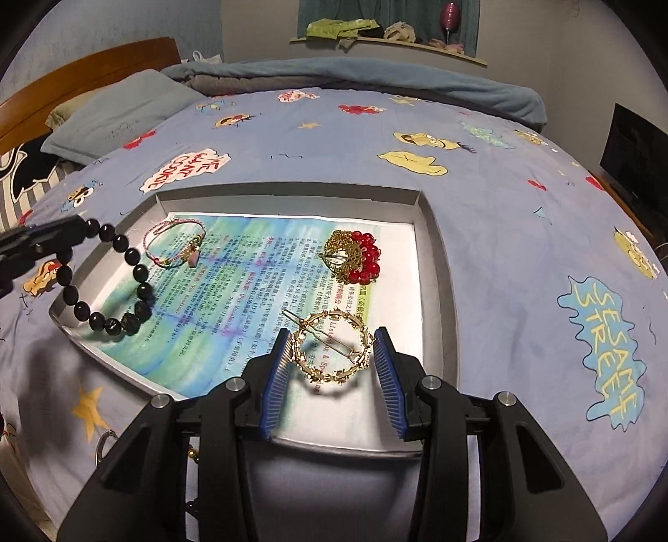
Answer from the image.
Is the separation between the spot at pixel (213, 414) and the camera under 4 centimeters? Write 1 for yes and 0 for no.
0

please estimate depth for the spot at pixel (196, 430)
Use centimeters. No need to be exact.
Roughly 6 centimeters from the viewpoint.

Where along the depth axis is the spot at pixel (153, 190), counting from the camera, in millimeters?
310 millimeters.

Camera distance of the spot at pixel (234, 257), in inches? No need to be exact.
8 inches, roughly.

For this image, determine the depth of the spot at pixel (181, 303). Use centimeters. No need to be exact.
I'd estimate 17 centimeters.

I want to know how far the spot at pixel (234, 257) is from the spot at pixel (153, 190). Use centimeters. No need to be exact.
25 centimeters

